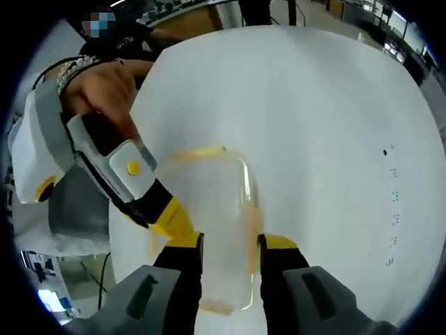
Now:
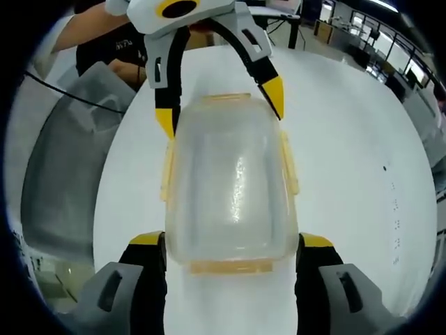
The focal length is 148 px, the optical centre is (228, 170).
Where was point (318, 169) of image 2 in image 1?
[294, 144]
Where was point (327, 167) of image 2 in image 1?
[306, 142]
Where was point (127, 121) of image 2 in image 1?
[133, 114]
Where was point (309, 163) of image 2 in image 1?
[285, 138]
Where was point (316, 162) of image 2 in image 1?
[293, 137]
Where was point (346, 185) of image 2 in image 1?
[328, 162]
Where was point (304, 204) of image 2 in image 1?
[274, 178]
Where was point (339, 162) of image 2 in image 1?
[322, 138]
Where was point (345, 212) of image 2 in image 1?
[324, 191]
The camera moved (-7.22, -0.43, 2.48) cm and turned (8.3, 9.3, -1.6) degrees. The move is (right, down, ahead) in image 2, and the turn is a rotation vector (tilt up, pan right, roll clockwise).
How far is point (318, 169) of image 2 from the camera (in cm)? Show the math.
Same point in image 1: (294, 144)
Lens distortion: too large to triangulate
Depth ≈ 19.6 cm
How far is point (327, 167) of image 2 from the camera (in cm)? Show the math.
Same point in image 1: (306, 142)
Lens distortion: too large to triangulate
Depth ≈ 19.6 cm
